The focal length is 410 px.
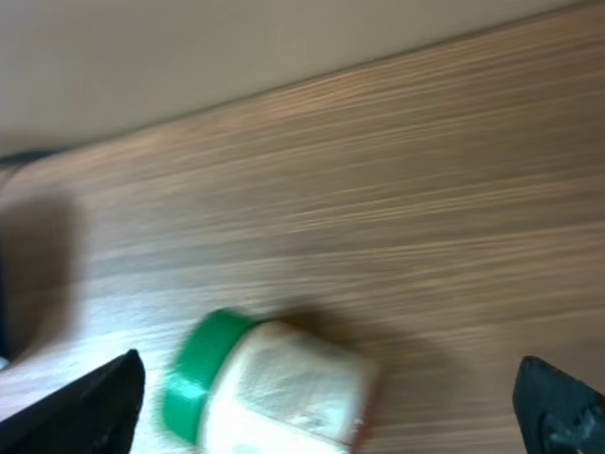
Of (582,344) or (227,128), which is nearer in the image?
(582,344)

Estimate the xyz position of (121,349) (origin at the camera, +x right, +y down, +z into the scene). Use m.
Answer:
(-0.112, 0.077, 0.262)

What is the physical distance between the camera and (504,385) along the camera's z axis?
202 millimetres

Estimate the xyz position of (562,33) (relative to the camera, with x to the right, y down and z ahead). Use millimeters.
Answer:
(161, -120, 240)

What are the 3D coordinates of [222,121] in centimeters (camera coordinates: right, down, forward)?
(-5.5, -7.3, 28.6)

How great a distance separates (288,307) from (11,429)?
0.598 ft

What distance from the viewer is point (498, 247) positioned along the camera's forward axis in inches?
8.63

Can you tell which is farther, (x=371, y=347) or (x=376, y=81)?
(x=376, y=81)

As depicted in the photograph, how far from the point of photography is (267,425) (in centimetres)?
17.5

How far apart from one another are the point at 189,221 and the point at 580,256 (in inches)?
9.13

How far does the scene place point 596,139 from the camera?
22.0 centimetres

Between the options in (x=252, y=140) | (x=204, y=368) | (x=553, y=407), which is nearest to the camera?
(x=553, y=407)

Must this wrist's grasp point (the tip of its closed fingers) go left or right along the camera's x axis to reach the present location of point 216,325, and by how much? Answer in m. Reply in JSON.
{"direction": "left", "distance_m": 0.049}

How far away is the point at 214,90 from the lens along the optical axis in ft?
0.89

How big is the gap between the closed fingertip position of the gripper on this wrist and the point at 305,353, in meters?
0.10

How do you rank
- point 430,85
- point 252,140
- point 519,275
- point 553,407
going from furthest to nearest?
1. point 252,140
2. point 430,85
3. point 519,275
4. point 553,407

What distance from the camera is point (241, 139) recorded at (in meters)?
0.28

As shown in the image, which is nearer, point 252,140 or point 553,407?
point 553,407

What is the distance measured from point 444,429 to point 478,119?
0.18 metres

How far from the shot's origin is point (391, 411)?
0.21 meters

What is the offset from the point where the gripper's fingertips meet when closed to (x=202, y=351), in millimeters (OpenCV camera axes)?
(-53, 24, 102)

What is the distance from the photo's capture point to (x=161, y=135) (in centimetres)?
29.7

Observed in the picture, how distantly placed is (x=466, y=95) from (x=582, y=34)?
79 mm

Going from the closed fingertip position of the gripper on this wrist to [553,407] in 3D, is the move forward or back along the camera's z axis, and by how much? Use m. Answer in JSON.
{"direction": "back", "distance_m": 0.019}

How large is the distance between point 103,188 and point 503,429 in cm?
29.1

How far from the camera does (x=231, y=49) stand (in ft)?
0.78

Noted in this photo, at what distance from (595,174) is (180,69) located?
9.69 inches
